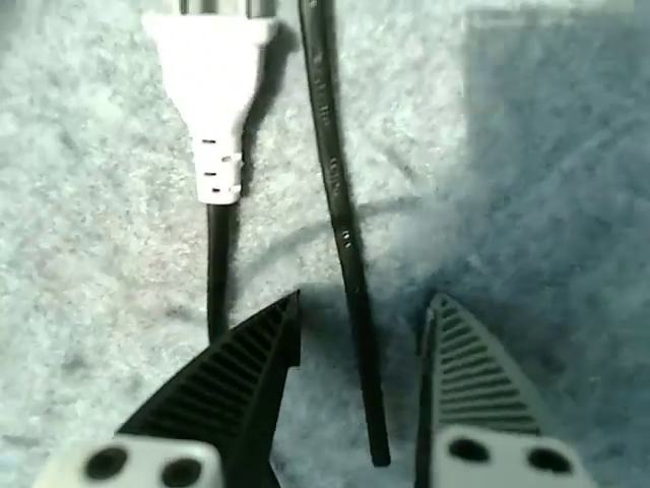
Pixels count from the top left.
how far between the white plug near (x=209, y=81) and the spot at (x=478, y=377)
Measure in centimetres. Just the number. 7.9
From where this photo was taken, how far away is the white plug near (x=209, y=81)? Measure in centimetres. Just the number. 9.0
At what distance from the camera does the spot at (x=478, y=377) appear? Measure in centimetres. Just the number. 9.2
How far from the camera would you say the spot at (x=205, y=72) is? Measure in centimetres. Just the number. 9.0
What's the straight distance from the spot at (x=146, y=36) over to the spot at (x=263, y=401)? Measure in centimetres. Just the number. 7.8
